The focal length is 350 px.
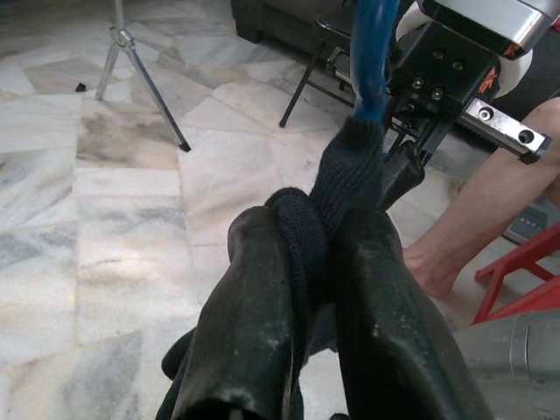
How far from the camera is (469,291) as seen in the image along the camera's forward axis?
1022mm

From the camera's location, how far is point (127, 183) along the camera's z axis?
102.5 cm

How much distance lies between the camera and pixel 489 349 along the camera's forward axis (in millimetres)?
328

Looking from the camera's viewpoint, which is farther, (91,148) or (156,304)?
(91,148)

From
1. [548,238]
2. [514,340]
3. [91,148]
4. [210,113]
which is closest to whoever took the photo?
[514,340]

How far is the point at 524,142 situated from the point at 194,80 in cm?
141.7

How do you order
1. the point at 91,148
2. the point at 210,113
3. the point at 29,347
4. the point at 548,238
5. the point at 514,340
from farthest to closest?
the point at 210,113 > the point at 91,148 > the point at 548,238 > the point at 29,347 > the point at 514,340

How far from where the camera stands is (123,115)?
3.957 feet

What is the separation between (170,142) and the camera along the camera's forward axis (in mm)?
1161

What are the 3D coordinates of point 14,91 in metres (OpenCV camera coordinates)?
(-0.928, -0.416, 1.206)

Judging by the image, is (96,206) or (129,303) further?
(96,206)

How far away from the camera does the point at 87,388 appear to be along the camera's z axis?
688 mm

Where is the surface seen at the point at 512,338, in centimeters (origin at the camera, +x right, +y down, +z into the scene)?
(20.6, 11.3, 31.4)

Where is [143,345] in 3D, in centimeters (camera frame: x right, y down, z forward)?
(-29.9, 28.9, 75.5)

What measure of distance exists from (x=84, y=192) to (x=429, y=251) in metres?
0.919

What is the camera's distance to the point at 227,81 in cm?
143.5

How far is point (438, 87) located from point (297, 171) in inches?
39.98

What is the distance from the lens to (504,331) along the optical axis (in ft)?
1.065

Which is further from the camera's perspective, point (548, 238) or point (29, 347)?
point (548, 238)

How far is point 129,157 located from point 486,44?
3.616ft

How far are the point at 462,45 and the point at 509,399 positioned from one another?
1.008ft

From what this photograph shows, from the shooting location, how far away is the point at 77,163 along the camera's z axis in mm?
1044

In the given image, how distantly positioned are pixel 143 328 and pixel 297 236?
806 mm
